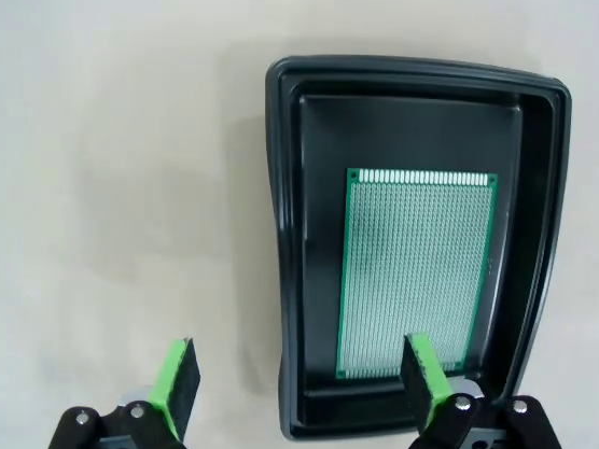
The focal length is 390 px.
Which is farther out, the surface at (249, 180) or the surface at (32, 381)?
surface at (32, 381)

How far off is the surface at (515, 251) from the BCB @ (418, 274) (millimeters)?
56

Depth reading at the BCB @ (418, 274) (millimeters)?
196

